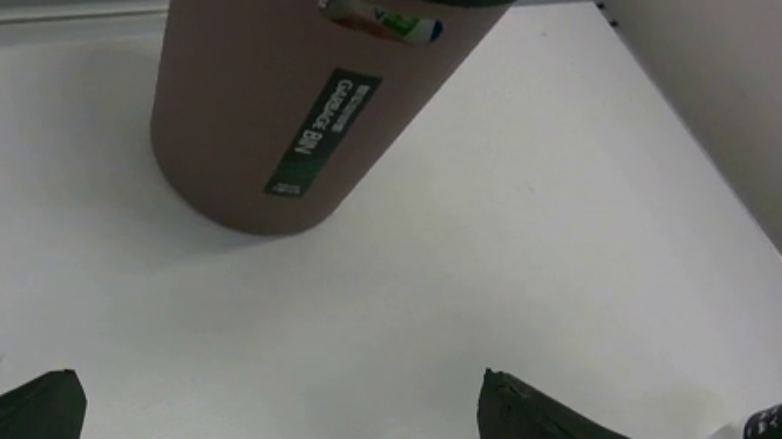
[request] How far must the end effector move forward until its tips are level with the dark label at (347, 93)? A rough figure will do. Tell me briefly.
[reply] Close to 244 millimeters.
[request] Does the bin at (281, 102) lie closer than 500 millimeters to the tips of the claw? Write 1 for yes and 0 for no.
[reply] 1
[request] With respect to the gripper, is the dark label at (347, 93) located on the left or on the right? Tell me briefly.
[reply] From what I can see, right.
